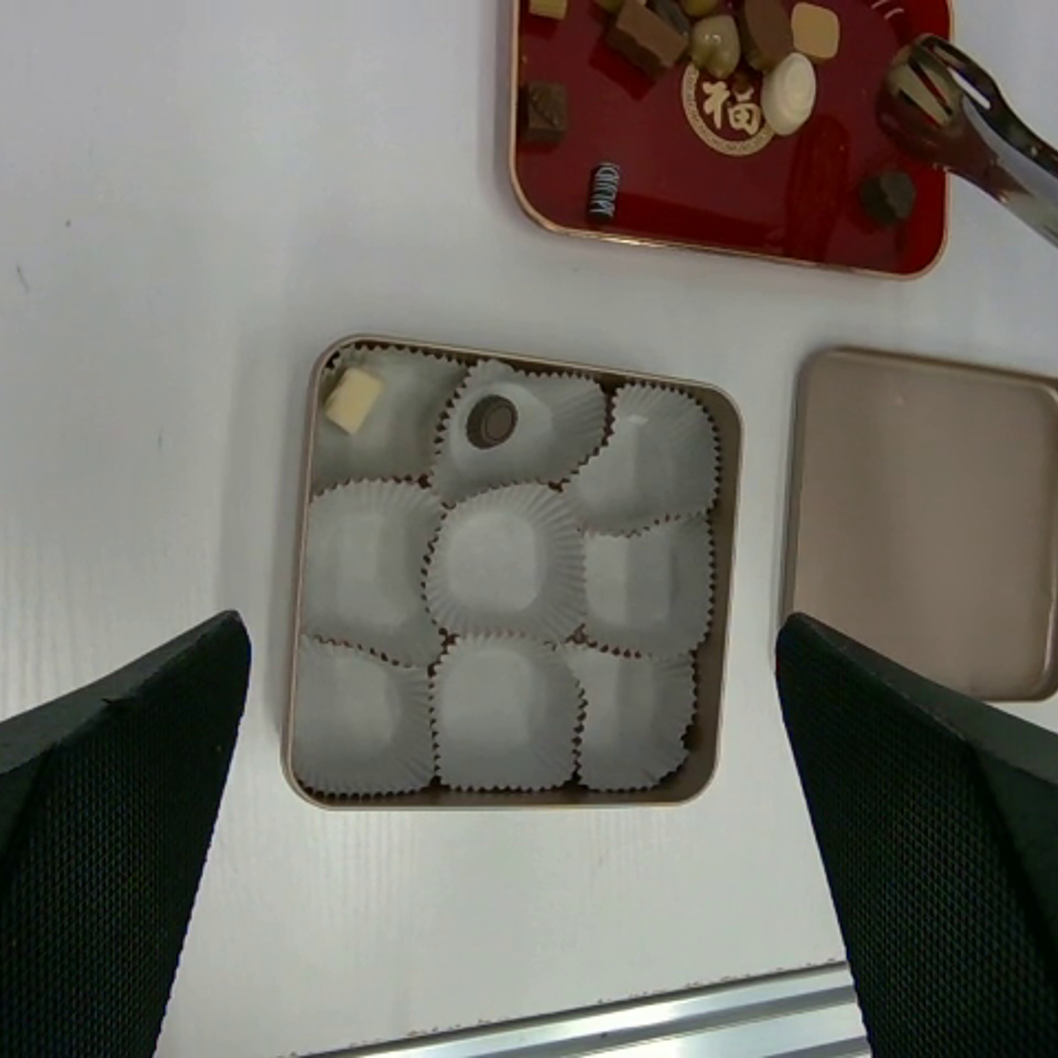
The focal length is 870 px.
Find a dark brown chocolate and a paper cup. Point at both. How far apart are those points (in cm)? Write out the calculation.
Dark brown chocolate: at (545, 100), depth ~ 39.3 cm
Paper cup: at (360, 706), depth ~ 36.3 cm
Offset across the image ~ 28.1 cm
Depth offset = 39.3 - 36.3 = 3.0 cm
Straight-line distance = sqrt(offset across the image**2 + depth offset**2) = sqrt(28.1**2 + 3.0**2) = 28.3 cm
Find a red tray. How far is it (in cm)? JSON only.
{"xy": [708, 186], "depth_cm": 42.7}
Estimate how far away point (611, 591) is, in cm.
38.8
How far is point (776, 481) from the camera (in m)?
0.443
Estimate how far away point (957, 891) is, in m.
0.091
